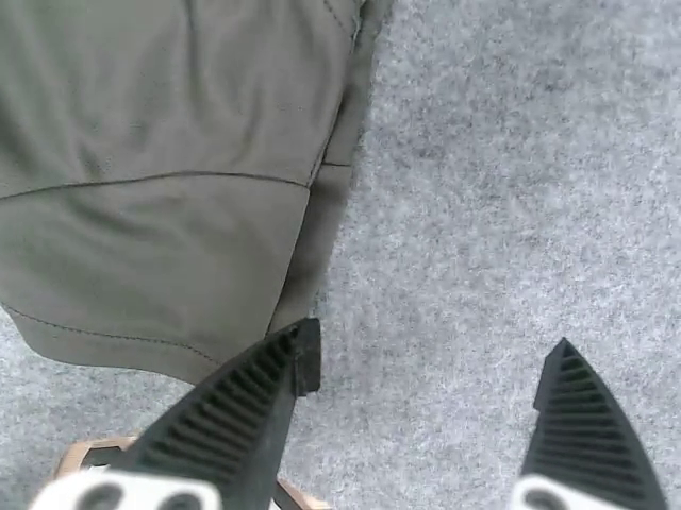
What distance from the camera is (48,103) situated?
0.18 meters

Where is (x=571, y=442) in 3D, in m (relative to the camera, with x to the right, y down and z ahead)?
(0.040, 0.034, 0.086)

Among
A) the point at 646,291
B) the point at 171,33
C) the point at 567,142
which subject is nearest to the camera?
the point at 171,33

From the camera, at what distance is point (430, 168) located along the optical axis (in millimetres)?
195

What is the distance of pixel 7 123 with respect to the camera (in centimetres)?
18.0

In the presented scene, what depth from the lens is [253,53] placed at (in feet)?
0.59

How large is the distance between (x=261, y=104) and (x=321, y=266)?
0.07 metres

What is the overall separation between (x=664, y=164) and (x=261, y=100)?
0.17m

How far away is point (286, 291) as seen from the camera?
20.5cm

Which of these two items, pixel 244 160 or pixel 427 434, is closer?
pixel 244 160

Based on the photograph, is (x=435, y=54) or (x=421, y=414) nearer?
(x=435, y=54)

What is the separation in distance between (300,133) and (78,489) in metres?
0.14

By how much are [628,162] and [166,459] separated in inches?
7.97

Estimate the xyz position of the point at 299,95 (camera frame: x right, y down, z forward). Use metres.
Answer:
(-0.020, -0.062, 0.184)

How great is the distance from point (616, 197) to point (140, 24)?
0.655 feet

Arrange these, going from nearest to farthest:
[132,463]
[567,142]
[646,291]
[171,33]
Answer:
[132,463] < [171,33] < [567,142] < [646,291]

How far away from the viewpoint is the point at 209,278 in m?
0.20

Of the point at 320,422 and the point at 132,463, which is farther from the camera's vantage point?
the point at 320,422

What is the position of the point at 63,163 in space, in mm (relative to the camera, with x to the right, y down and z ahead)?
(-111, -36, 185)

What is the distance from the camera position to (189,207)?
0.19 m

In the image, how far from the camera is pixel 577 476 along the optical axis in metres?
0.08

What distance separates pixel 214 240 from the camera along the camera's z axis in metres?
0.20

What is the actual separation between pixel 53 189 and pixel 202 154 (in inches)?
2.35
